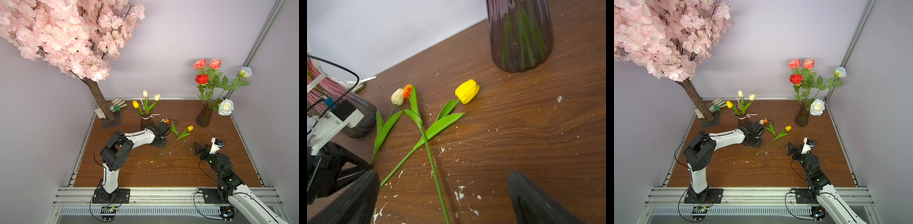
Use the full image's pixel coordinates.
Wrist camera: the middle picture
The forward offset of the cream tulip at pixel [398, 96] from the gripper's fingertips along the gripper's axis is 284 millimeters.
Aligning the TCP with the cream tulip at pixel [398, 96] requires a shift to the left.
The forward offset of the yellow tulip at pixel [466, 91] from the gripper's fingertips along the gripper's axis is 174 millimeters.
Measured against the claw, the yellow tulip at pixel [466, 91] lies right.
The side-to-side move that centers the gripper on the orange tulip at pixel [408, 89] is 79 millimeters left.
